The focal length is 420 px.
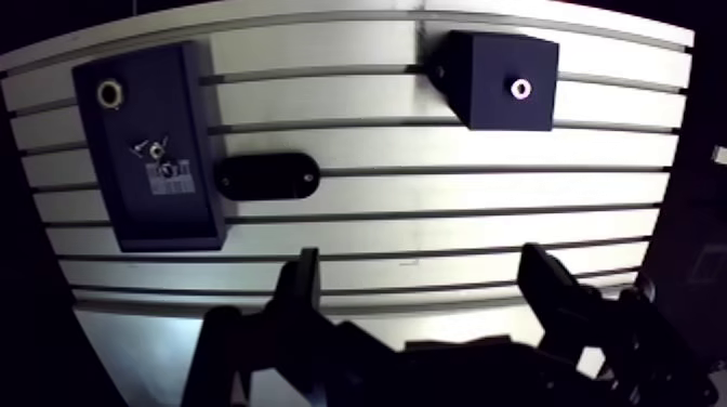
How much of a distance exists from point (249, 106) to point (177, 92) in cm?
7.2

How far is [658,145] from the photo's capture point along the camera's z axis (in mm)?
386

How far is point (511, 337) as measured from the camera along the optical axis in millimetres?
504

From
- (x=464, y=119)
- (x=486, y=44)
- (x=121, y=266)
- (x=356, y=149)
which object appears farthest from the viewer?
(x=121, y=266)

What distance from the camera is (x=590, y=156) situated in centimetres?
39.5

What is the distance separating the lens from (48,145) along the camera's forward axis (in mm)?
391

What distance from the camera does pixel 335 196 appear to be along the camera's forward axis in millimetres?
419

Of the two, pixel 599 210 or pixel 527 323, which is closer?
pixel 599 210

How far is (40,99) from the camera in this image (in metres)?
0.357

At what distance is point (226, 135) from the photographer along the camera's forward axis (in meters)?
0.387

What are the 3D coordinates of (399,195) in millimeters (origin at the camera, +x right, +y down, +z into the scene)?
(52, -12, 418)

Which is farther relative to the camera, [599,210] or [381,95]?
[599,210]

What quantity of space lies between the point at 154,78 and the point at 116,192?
134 millimetres

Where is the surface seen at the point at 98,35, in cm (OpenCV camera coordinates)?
(-24.6, -17.1, 33.1)

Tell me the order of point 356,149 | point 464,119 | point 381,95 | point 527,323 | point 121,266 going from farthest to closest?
point 527,323, point 121,266, point 356,149, point 381,95, point 464,119

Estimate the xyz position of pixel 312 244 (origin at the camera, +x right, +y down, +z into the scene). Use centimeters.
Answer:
(-3.8, 3.9, 44.6)

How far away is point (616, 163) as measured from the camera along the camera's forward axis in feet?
1.308

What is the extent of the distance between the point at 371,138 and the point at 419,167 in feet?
0.192

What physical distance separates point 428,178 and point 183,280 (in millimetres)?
310

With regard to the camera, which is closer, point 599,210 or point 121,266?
point 599,210

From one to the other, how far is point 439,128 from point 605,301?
284mm

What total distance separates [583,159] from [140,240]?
49.0cm

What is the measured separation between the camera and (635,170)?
0.406m
